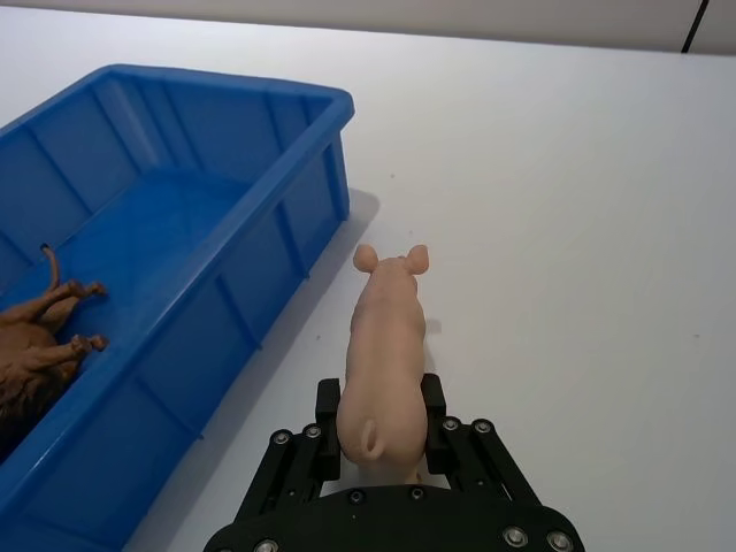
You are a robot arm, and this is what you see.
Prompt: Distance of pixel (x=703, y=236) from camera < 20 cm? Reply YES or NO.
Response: NO

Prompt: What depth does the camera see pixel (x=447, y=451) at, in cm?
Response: 14.2 cm

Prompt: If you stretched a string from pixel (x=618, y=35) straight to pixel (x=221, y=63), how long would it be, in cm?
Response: 35.8 cm

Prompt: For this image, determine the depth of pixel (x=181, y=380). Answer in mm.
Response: 169 mm

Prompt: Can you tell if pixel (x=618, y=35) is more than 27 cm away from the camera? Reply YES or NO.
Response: YES

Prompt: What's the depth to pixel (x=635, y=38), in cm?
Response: 37.4 cm

